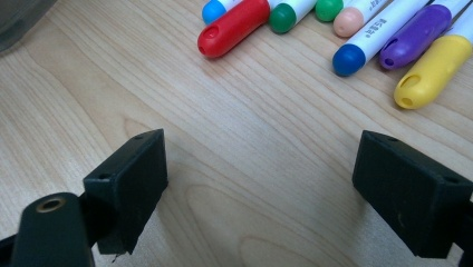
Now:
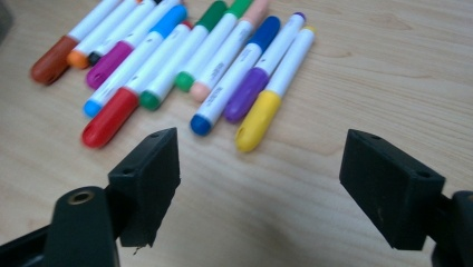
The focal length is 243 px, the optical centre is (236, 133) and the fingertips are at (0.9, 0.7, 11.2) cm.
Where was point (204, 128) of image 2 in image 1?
[354, 65]
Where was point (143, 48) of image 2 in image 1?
out of view
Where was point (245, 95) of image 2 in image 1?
[422, 34]
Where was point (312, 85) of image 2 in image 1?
out of view
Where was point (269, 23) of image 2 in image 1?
out of view
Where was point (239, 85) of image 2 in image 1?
[409, 21]
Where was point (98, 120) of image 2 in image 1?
[223, 22]
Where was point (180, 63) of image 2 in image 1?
out of view
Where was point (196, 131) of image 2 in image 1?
[339, 68]
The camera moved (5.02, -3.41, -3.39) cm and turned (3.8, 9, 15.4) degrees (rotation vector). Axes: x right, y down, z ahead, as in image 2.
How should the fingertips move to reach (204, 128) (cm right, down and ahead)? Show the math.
Same point in image 1: (354, 65)
Lens distortion: small
With the camera's turn undone = (354, 65) rotated by (-3.8, -9, -15.4) degrees = (290, 63)
Shift in x = 290 - 204 = 86 px
Pixels from centre = 290 - 236 = 54 px
Depth = (focal length × move right - pixels from centre × move ahead) / shift = (243 × 5.02 - 54 × (-3.39)) / 86 = (1219.86 - (-183.06)) / 86 = 1402.92 / 86 = 16.3 cm
Right of the camera = (x - centre x) × depth / focal length = (204 - 236) × 16.3 / 243 = -2.1 cm
Down from the camera = (y - centre y) × depth / focal length = (128 - 133) × 16.3 / 243 = -0.3 cm
From the fingertips = (right, down, depth) - fingertips = (-2.1, -0.3, 16.3) - (0.9, 0.7, 11.2) = (-3.0, -1.0, 5.1) cm
Between the fingers? no
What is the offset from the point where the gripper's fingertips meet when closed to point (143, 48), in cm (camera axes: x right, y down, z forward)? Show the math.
Same point in image 1: out of view, so can't triangulate
Depth ≈ 19.6 cm
Right of the camera = (x - centre x) × depth / focal length = (143 - 236) × 19.6 / 243 = -7.5 cm
Down from the camera = (y - centre y) × depth / focal length = (48 - 133) × 19.6 / 243 = -6.9 cm
From the fingertips = (right, down, depth) - fingertips = (-7.5, -6.9, 19.6) - (0.9, 0.7, 11.2) = (-8.4, -7.6, 8.4) cm
Between the fingers? no
